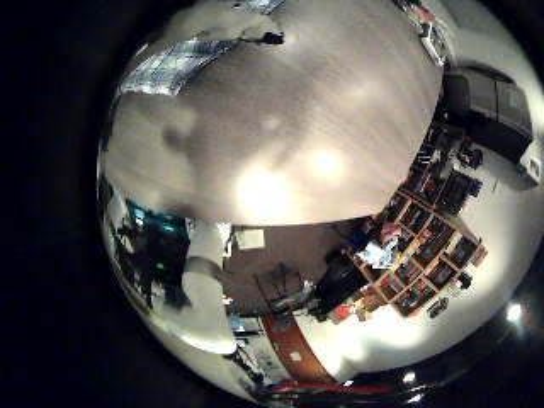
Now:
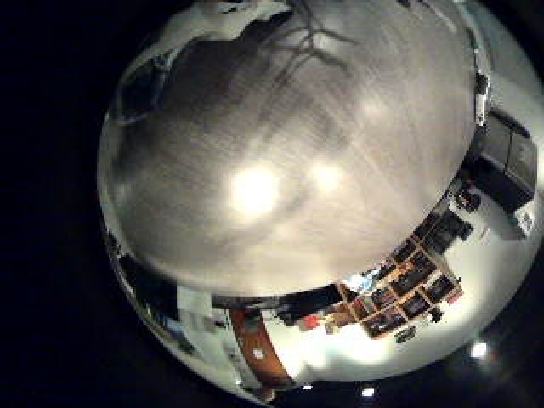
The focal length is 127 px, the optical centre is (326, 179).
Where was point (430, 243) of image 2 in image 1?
[443, 206]
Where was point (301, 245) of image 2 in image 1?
[282, 135]
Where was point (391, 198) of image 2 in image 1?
[342, 105]
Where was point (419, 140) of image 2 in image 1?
[344, 65]
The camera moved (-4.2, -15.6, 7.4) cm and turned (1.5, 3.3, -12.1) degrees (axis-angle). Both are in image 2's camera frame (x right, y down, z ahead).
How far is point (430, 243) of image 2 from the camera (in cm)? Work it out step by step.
Match in image 1: (443, 206)
Lens distortion: too large to triangulate
Depth by eye ≈ 134.3 cm
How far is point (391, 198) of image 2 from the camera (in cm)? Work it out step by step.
Match in image 1: (342, 105)
Lens distortion: too large to triangulate
Depth by eye ≈ 16.0 cm
